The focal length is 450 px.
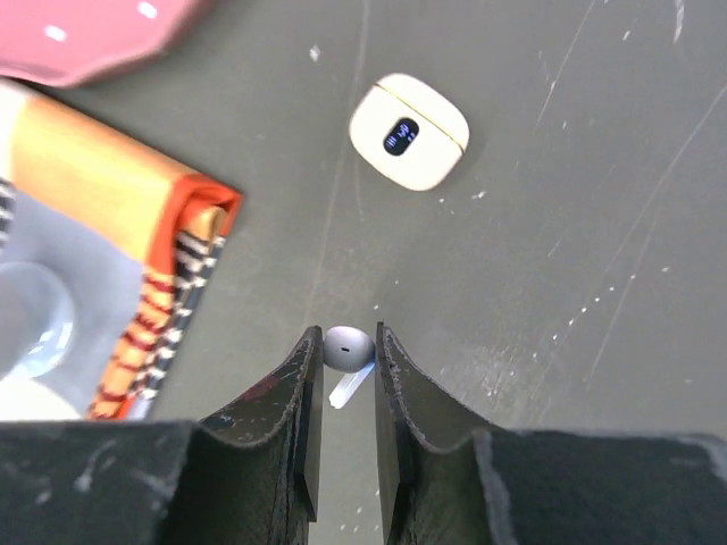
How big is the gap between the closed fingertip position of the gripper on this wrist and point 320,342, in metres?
0.022

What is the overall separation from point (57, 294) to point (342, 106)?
183 mm

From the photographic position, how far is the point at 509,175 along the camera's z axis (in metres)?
0.224

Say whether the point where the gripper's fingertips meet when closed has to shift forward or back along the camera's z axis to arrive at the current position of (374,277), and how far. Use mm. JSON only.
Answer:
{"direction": "forward", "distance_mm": 82}

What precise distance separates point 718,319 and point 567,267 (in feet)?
0.254

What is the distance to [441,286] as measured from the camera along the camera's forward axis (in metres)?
0.228

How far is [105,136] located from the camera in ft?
0.717

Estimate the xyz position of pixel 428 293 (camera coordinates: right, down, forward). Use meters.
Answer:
(0.034, 0.009, 0.228)

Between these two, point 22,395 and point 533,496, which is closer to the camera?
point 533,496

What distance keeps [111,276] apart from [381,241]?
142 millimetres

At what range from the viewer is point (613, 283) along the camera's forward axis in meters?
0.221

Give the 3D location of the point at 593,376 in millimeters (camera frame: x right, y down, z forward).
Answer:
(116, 50, 222)

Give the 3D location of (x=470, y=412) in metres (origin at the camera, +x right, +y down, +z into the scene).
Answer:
(0.020, 0.025, 0.082)

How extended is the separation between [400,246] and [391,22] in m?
0.116

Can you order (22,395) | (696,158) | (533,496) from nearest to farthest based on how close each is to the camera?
1. (533,496)
2. (696,158)
3. (22,395)

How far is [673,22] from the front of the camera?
0.711ft

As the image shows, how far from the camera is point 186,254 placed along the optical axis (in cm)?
23.4

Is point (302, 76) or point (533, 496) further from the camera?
point (302, 76)

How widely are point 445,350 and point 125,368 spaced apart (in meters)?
0.165

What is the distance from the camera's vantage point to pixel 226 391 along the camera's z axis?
23.8 cm

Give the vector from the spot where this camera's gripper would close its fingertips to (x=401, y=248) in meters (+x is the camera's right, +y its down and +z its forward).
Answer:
(0.023, -0.035, 0.080)

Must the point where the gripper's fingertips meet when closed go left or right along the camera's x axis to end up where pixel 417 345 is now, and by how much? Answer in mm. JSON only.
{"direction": "right", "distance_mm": 32}

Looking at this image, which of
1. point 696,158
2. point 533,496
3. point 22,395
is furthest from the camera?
point 22,395

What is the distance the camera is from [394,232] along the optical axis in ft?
0.752

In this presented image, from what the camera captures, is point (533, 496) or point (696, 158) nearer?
point (533, 496)

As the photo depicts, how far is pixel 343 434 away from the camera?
0.766 ft

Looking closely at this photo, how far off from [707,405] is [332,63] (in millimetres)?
256
